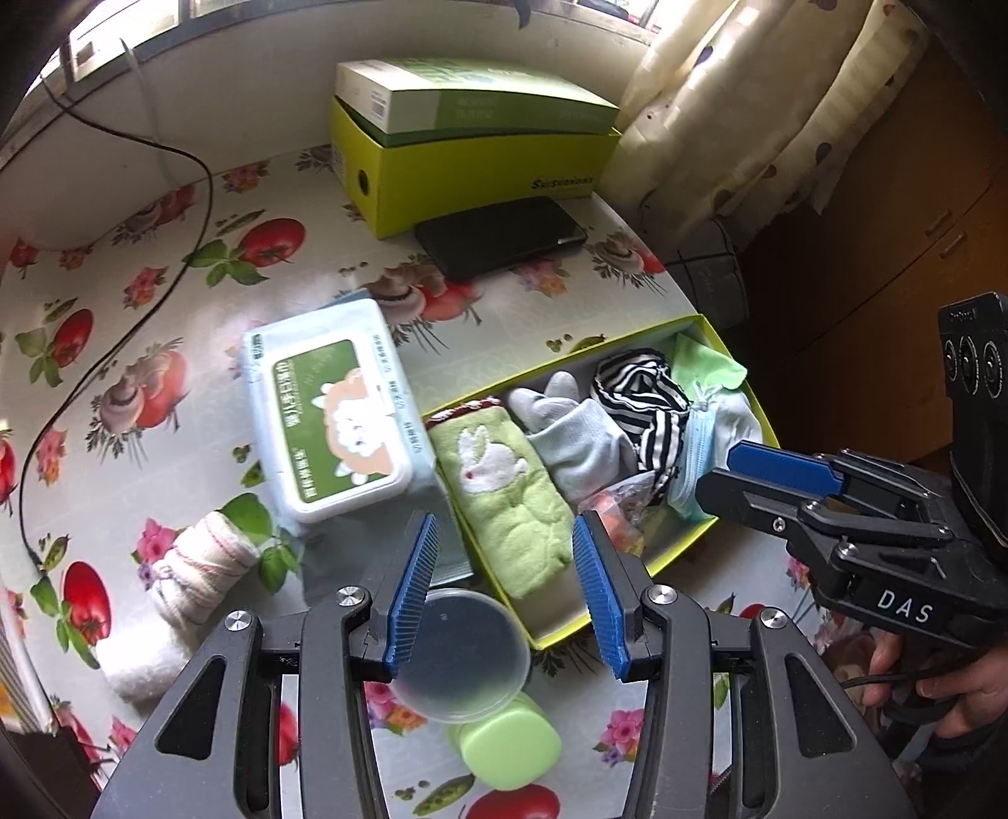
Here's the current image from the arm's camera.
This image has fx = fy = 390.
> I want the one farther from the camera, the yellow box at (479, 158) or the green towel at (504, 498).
Checking the yellow box at (479, 158) against the green towel at (504, 498), the farther from the camera turns out to be the yellow box.
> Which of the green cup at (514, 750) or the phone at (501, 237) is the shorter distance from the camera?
Of the green cup at (514, 750) and the phone at (501, 237), the one in front from the camera's view is the green cup.
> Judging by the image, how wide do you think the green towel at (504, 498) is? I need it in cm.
The physical width of the green towel at (504, 498) comes out to 5.8 cm.
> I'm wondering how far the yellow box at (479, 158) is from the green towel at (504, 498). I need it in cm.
Measured in 3D, the distance from the green towel at (504, 498) to the yellow box at (479, 158) is 28.0 cm.
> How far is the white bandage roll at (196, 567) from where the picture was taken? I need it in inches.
The distance from the camera to the white bandage roll at (196, 567) is 6.0 in.
